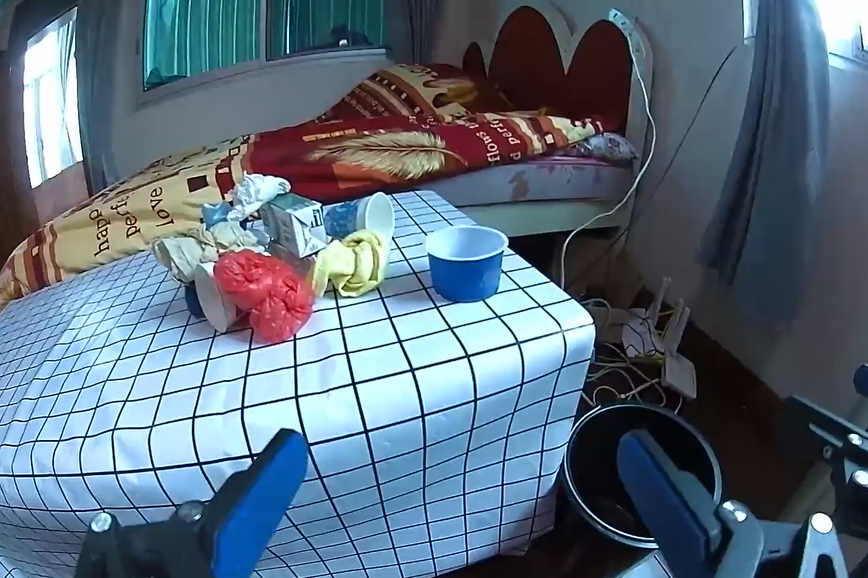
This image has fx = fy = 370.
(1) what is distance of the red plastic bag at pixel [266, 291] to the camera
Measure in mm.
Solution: Roughly 294 mm
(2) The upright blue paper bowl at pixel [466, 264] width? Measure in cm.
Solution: Roughly 6.8 cm
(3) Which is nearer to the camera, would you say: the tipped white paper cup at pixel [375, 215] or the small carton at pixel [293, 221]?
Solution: The small carton
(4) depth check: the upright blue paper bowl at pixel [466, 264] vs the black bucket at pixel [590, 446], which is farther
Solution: The black bucket
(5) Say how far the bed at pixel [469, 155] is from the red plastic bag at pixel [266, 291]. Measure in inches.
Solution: Roughly 24.9 in
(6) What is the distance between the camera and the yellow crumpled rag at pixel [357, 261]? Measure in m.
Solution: Roughly 0.367 m
